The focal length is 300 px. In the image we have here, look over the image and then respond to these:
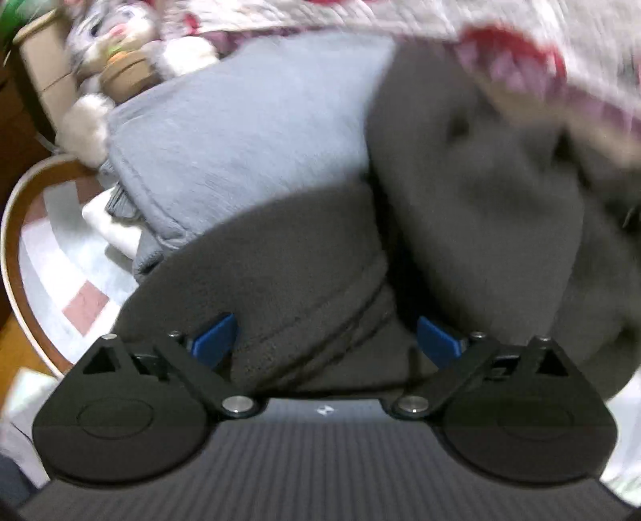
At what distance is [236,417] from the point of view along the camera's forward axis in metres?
0.06

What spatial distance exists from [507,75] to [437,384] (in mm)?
412

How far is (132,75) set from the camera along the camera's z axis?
1.053 ft

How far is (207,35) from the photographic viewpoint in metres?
0.38

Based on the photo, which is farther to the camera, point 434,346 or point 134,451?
point 434,346

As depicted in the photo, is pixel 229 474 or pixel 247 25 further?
pixel 247 25

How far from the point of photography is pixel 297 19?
14.47 inches

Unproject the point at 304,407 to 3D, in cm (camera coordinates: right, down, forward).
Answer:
(-0.4, 3.6, 6.0)

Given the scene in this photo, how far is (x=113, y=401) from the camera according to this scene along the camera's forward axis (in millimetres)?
50

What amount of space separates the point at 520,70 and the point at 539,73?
0.090 ft

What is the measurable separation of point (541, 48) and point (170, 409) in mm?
470

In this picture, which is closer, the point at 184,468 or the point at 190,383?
the point at 184,468

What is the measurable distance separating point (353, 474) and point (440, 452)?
0.02 meters

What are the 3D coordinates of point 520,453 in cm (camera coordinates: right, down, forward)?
(3.8, 4.0, 3.8)

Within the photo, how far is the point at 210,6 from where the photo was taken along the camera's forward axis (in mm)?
353

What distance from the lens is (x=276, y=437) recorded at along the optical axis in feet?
0.16

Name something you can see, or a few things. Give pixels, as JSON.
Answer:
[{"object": "grey garment", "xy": [248, 132]}, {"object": "rug", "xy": [65, 256]}]

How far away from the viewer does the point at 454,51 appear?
0.31m
